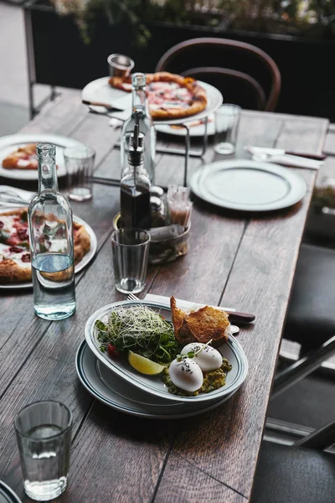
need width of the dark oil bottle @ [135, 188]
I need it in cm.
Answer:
roughly 5 centimetres
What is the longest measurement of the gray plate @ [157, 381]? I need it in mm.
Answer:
roughly 257 millimetres
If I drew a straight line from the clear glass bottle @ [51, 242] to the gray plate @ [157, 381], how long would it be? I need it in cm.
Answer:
roughly 32 centimetres
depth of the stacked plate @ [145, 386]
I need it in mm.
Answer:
roughly 1480 millimetres
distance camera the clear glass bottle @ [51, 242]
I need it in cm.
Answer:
roughly 166 centimetres
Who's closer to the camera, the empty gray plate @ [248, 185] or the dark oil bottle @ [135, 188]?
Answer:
the dark oil bottle
